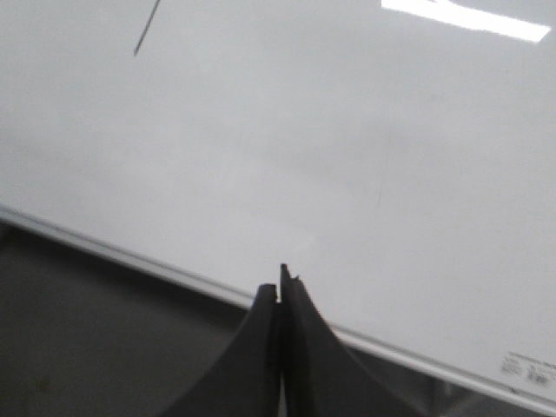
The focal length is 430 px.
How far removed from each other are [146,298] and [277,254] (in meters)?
0.90

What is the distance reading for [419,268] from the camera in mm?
415

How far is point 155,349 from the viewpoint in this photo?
3.814 feet

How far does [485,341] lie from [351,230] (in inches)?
6.66

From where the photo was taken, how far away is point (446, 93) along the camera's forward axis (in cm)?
35.5

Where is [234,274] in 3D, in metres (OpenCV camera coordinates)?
(-0.046, 0.086, 0.480)

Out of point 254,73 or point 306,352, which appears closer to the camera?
point 306,352

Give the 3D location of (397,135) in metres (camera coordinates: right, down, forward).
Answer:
(0.108, -0.055, 0.378)

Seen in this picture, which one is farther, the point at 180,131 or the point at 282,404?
the point at 180,131

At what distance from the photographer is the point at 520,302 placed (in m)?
0.40

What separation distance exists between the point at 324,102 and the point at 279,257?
6.71 inches

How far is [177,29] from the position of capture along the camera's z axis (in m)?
0.40

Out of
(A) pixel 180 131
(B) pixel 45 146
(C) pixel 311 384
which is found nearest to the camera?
(C) pixel 311 384

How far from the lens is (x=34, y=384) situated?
111.0cm

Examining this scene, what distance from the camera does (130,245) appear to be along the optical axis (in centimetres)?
50.6

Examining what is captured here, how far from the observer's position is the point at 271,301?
0.10 metres

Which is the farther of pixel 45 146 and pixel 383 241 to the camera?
pixel 45 146

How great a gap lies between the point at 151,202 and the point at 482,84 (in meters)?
0.34

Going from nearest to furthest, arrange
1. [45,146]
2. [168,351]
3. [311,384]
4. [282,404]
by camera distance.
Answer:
1. [311,384]
2. [282,404]
3. [45,146]
4. [168,351]

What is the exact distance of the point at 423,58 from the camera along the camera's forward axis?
0.35 meters

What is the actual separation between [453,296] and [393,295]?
55mm

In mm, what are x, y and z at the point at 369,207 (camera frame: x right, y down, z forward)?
(90, 8, 408)
